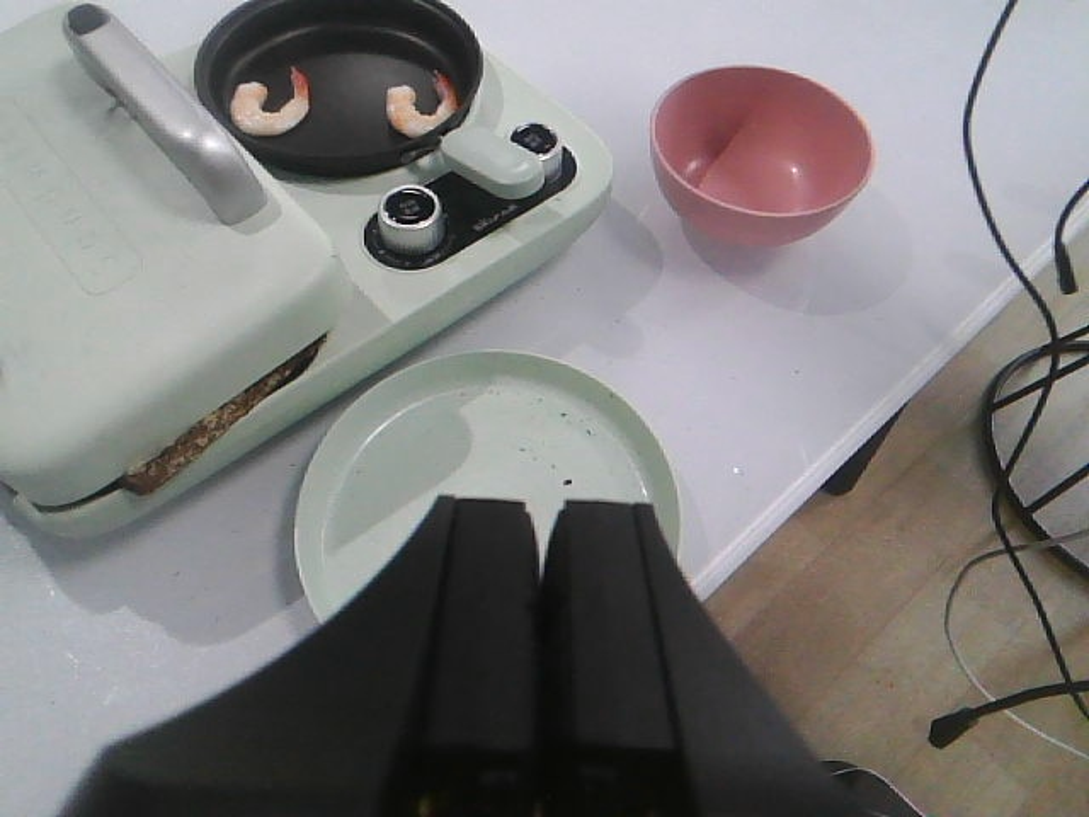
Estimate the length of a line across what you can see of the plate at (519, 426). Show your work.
Actual span ≈ 18.1 cm
Opposite edges: (298, 504), (654, 436)
Span in the image = √((654 - 298)² + (504 - 436)²) = 362 px
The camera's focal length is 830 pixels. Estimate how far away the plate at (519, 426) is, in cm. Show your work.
Depth = focal length · actual span / span in the image = 830 · 18.1 / 362 = 41.5 cm
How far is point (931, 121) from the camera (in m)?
0.614
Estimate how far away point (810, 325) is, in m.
0.504
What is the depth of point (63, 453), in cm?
32.5
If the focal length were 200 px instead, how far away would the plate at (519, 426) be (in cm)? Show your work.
Depth = focal length · actual span / span in the image = 200 · 18.1 / 362 = 10.0 cm
